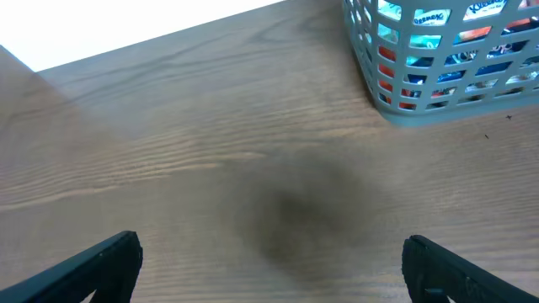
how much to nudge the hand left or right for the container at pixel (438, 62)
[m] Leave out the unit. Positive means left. -0.140
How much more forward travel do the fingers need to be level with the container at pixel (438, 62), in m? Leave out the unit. 0.166
